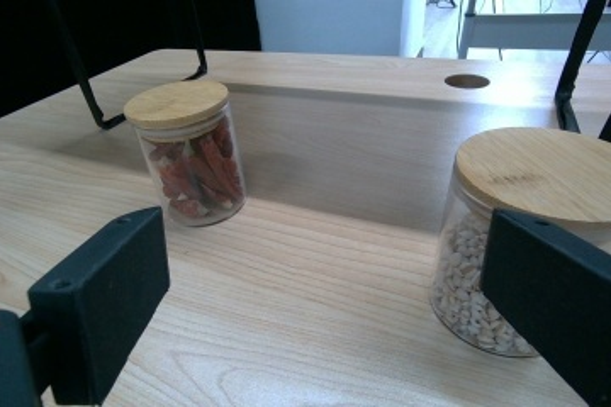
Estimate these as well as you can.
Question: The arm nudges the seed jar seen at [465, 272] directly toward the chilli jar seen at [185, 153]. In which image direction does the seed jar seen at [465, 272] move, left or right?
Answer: left

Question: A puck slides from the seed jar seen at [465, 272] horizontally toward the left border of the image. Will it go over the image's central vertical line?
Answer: yes

